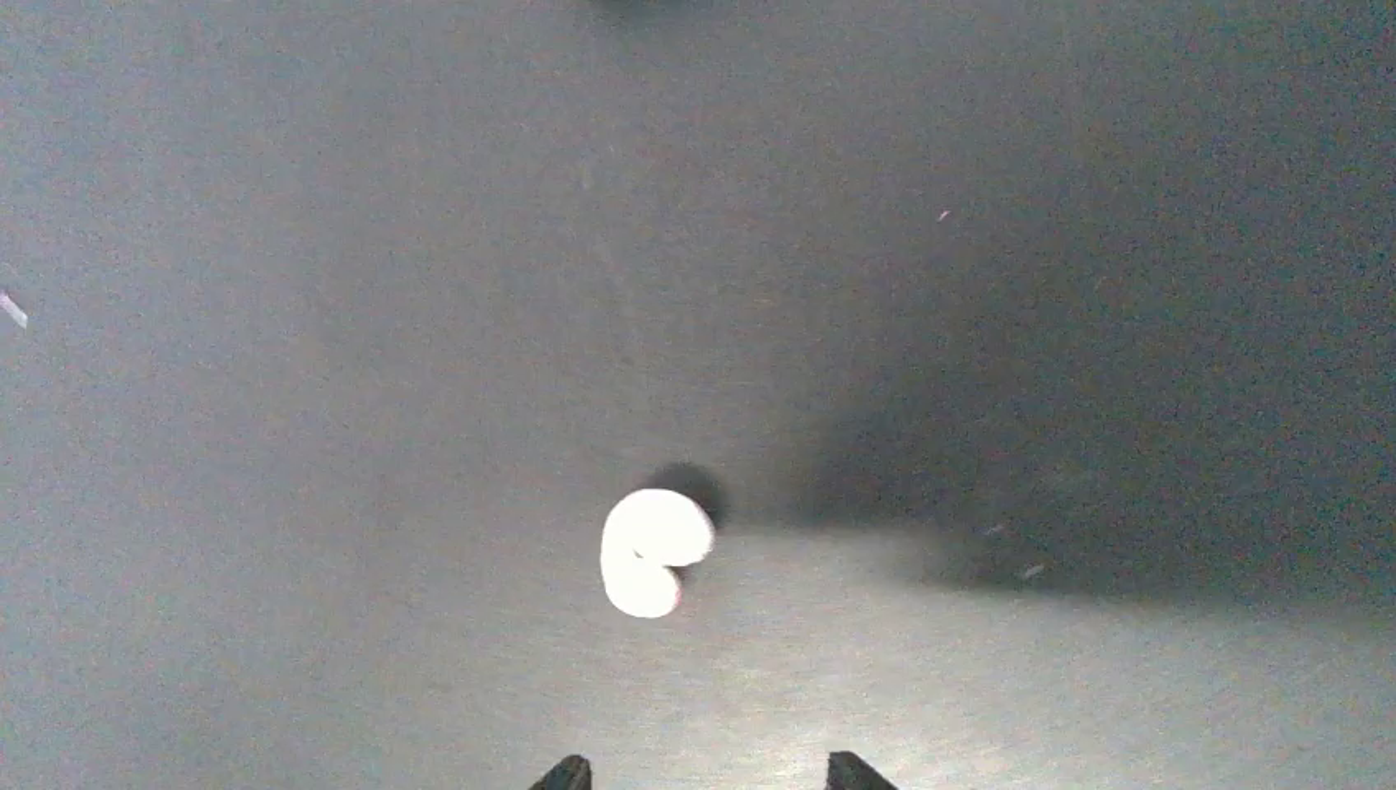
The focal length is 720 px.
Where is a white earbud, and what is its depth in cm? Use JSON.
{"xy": [656, 534], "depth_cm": 16.9}
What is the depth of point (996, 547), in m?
0.141
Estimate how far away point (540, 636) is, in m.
0.183
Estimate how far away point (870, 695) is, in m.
0.150
